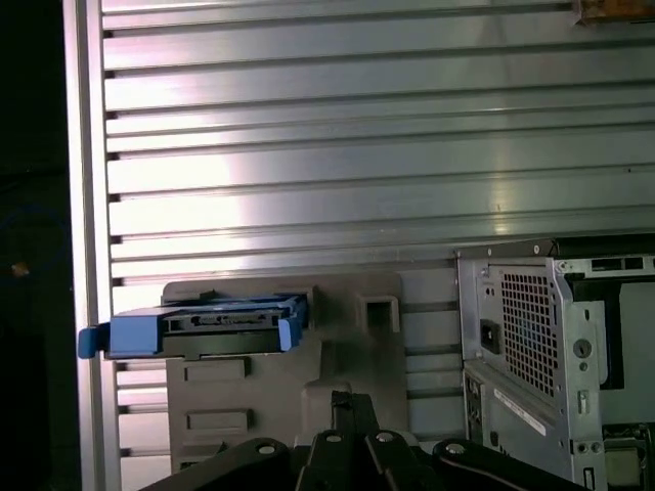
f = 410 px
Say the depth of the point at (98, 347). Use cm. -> Estimated at 21.7cm.
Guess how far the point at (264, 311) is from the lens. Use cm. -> The depth is 22.8cm.
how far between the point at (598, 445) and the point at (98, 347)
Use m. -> Around 0.264m.
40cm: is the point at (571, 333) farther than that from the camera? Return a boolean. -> false
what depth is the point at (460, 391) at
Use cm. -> 37.1cm from the camera.
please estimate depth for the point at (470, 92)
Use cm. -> Approximately 38.1cm.
